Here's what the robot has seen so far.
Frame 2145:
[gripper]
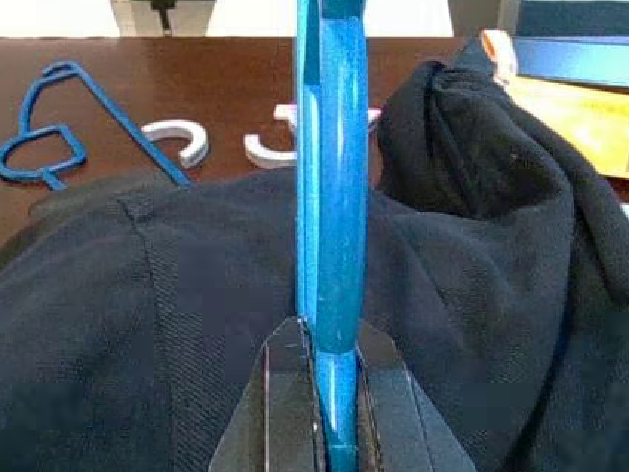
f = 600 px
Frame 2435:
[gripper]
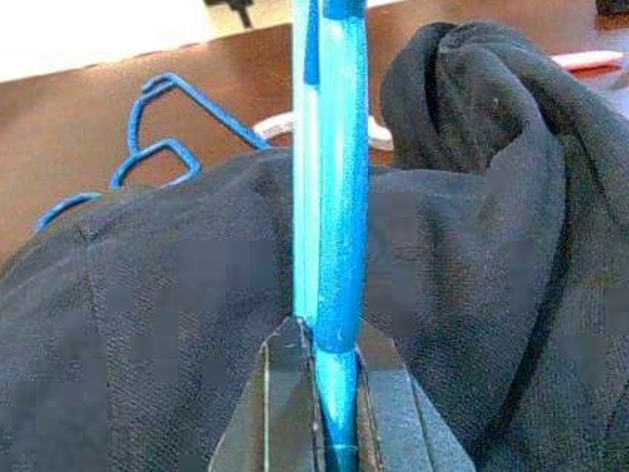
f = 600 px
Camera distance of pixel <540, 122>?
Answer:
21.4 cm
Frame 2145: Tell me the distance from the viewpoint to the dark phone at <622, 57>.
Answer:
49.8 cm
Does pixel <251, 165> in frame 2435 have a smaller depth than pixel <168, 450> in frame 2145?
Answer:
no
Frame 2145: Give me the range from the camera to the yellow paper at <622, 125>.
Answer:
42.4 cm
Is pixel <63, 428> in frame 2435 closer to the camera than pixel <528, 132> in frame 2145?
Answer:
yes
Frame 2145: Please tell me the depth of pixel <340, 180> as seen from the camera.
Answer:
7.3 cm
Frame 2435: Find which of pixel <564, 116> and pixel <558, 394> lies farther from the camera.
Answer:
pixel <564, 116>
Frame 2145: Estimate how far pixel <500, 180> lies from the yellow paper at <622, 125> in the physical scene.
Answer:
23.6 cm
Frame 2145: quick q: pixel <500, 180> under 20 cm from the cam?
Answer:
no
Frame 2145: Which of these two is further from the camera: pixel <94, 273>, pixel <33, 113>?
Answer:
pixel <33, 113>
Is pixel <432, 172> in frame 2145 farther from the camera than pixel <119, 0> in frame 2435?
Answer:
no
